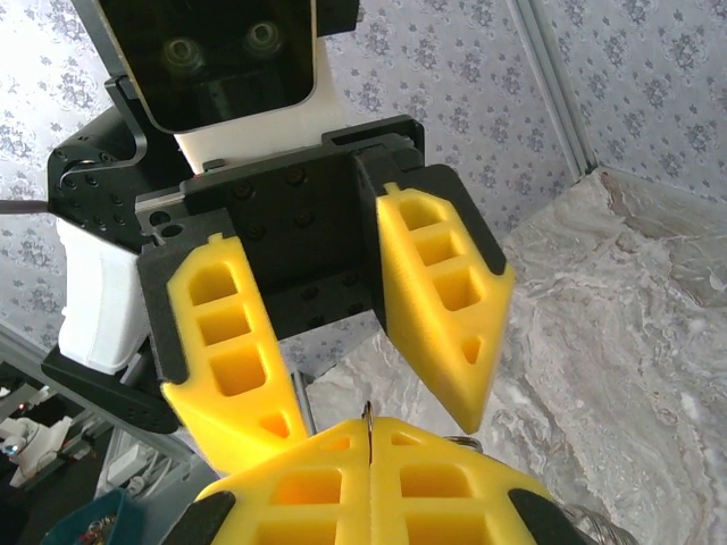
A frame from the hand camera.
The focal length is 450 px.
Q1. Which sits in front relative to the camera, the point at (x=265, y=427) or the point at (x=66, y=165)? Answer in a sentence.
A1. Measured from the camera, the closer of the point at (x=265, y=427) and the point at (x=66, y=165) is the point at (x=265, y=427).

Q2. Quick one: depth of the point at (x=545, y=268)? [centimeters] No need to be exact. Answer in a sentence.
A2. The distance from the camera to the point at (x=545, y=268) is 75 centimetres.

Q3. Is the point at (x=208, y=446) or the point at (x=394, y=90) the nearer one? Answer in a sentence.
A3. Of the point at (x=208, y=446) and the point at (x=394, y=90), the one in front from the camera's view is the point at (x=208, y=446).

Q4. Give me the range from the camera to the point at (x=278, y=355). [centimeters] No need to be exact. Answer in a sentence.
A4. The distance between the lens and the point at (x=278, y=355) is 10 centimetres.

Q5. Compute the norm of the vector from the point at (x=66, y=165) to the point at (x=208, y=446). [centimeters] No need to be exact. Answer in a sentence.
A5. The point at (x=66, y=165) and the point at (x=208, y=446) are 19 centimetres apart.

Q6. Work out how far the point at (x=197, y=40) is from the camera's viewpoint. [centimeters] No need to be exact. Answer in a sentence.
A6. The distance from the camera to the point at (x=197, y=40) comes out to 10 centimetres.

